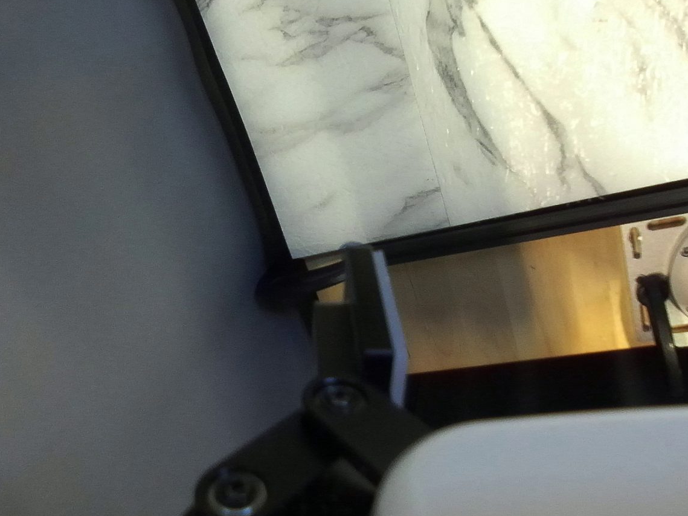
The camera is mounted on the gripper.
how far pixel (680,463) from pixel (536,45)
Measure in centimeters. 49.3
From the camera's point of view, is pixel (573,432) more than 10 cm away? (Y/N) N.
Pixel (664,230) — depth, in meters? 0.569
